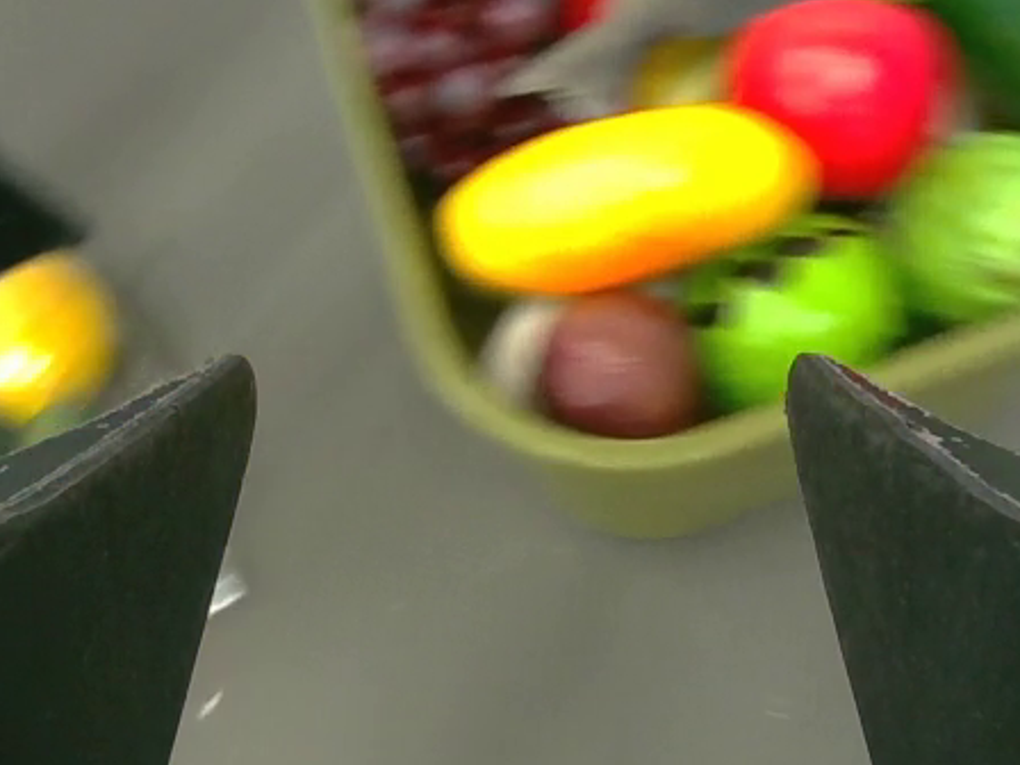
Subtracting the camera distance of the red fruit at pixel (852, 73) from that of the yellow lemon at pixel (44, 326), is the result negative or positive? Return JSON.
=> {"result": "positive"}
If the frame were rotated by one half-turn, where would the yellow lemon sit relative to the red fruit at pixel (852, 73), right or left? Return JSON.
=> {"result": "right"}
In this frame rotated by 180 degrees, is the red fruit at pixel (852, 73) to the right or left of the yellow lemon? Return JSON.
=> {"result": "left"}
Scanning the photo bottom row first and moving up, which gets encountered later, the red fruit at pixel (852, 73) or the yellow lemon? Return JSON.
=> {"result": "the red fruit"}
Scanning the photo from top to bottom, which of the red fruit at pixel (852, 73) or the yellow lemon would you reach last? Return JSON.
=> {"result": "the yellow lemon"}
